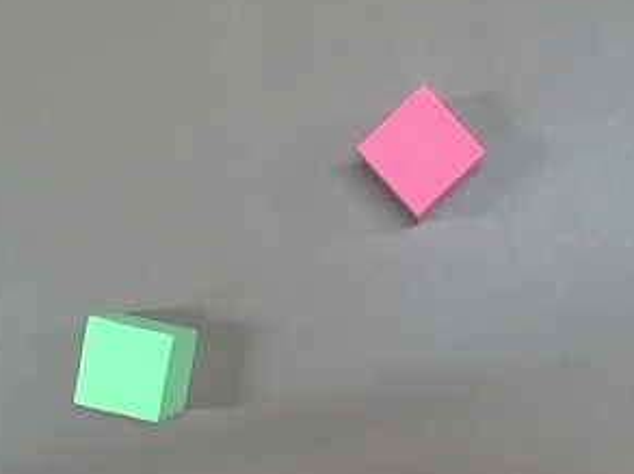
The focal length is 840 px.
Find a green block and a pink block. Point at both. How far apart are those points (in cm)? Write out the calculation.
Green block: pixel (139, 360), depth ≈ 55.1 cm
Pink block: pixel (423, 150), depth ≈ 53.7 cm
Offset across the image ≈ 23.0 cm
Depth offset = 55.1 - 53.7 = 1.4 cm
Straight-line distance = sqrt(offset across the image^2 + depth offset^2) = sqrt(23.0^2 + 1.4^2) = 23.0 cm
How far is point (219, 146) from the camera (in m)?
0.599
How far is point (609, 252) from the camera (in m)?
0.597
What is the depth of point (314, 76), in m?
0.592
